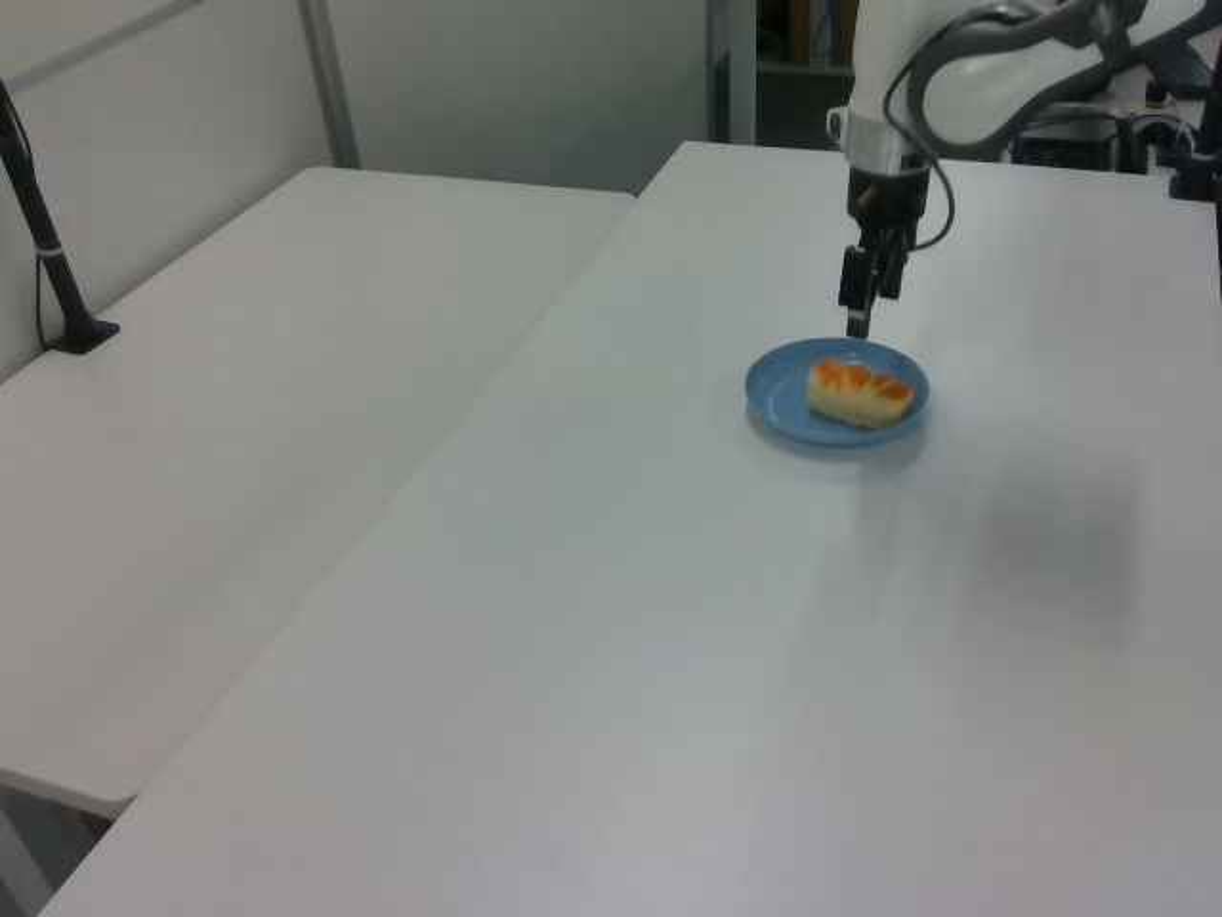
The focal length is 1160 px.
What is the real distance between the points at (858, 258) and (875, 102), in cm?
14.2
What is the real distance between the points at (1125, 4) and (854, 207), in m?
0.314
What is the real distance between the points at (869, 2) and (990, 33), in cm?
12.6
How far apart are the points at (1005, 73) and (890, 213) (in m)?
0.214
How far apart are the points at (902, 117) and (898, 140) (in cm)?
2.1
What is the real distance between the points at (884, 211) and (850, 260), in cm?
5.5
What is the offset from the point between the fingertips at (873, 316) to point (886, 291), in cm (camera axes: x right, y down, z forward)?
2.0, -2.9, 2.6
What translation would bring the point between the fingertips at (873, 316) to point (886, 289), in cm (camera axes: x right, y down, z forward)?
2.0, -3.1, 2.5
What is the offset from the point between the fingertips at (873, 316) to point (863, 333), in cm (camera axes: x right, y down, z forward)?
-1.9, 2.2, -4.2
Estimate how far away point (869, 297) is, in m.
1.129
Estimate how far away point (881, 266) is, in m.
1.128
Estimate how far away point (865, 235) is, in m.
1.112
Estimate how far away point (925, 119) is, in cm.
93.4
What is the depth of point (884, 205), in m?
1.087
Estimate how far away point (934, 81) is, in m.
0.916
